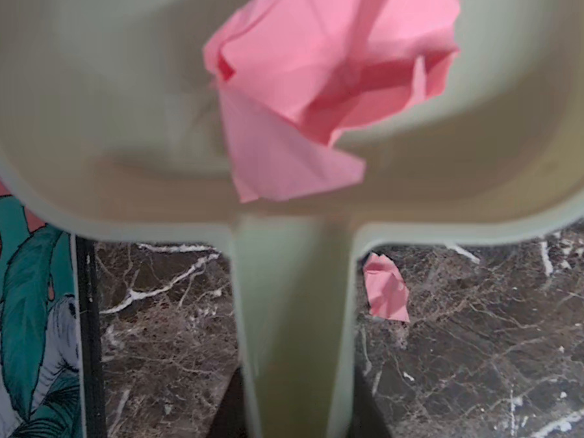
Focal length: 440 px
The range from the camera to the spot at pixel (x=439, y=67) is 8.6cm.
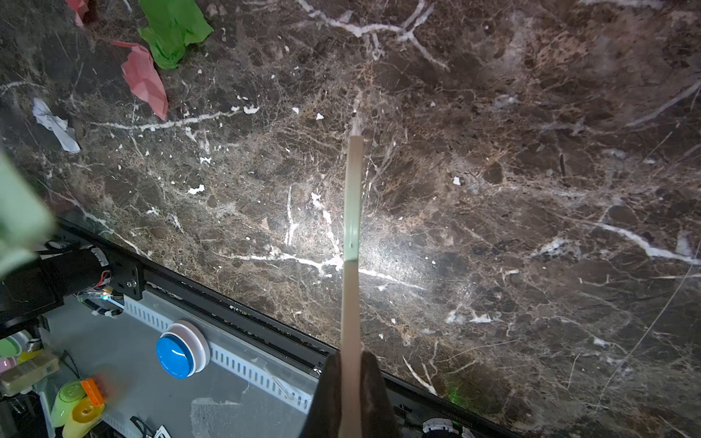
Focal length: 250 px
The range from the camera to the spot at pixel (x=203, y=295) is 38.8cm.
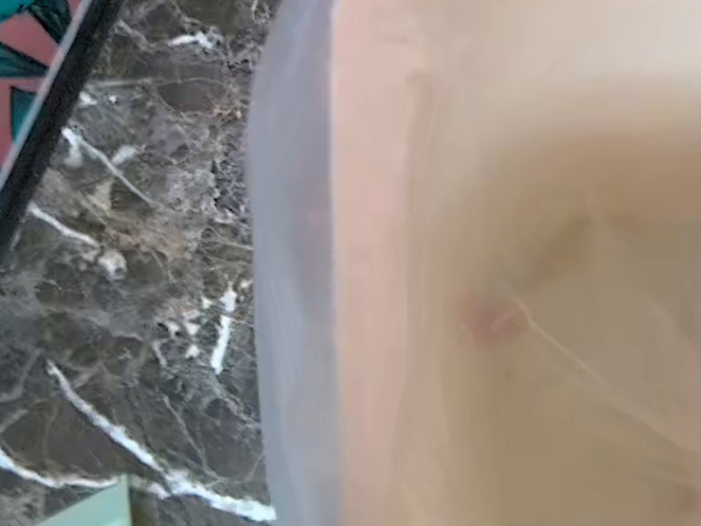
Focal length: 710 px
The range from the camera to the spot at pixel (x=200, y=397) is 36.8cm.
